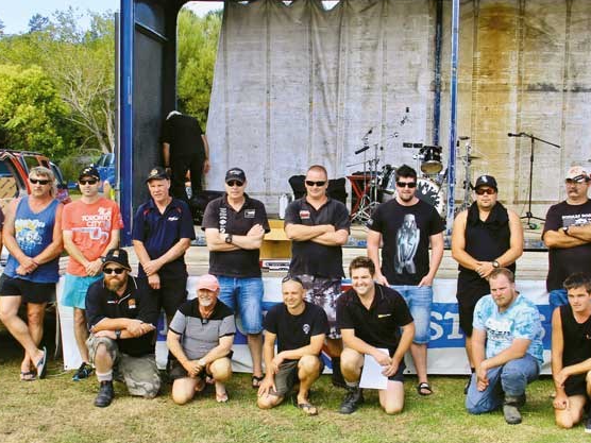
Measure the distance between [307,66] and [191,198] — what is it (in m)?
2.69

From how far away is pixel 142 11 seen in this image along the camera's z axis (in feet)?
28.9

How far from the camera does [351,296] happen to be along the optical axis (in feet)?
17.3

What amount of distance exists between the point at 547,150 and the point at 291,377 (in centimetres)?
718

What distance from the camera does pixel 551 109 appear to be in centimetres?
1103

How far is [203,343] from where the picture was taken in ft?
17.5

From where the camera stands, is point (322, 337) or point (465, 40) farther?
point (465, 40)

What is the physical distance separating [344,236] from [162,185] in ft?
4.61

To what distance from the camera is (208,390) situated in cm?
560

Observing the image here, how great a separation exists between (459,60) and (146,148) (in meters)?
4.84

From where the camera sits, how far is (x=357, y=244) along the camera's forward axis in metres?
7.76

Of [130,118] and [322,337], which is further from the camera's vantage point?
[130,118]

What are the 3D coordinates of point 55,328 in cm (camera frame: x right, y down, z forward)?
(-224, 100, 698)

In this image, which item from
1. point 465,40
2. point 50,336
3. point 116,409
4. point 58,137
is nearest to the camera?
point 116,409

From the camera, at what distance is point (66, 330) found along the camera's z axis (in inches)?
237

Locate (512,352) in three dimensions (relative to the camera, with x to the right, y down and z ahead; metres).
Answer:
(1.43, 0.86, 5.04)

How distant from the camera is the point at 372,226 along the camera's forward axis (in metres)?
5.63

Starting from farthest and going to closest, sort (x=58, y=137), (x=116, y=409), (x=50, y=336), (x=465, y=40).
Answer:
1. (x=58, y=137)
2. (x=465, y=40)
3. (x=50, y=336)
4. (x=116, y=409)

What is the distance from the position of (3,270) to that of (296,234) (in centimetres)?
246

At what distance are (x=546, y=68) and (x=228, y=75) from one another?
14.8 ft

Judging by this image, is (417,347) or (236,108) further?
(236,108)

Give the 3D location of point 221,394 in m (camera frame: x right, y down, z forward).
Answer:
(-0.53, 1.23, 5.35)

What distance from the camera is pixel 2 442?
14.4 ft
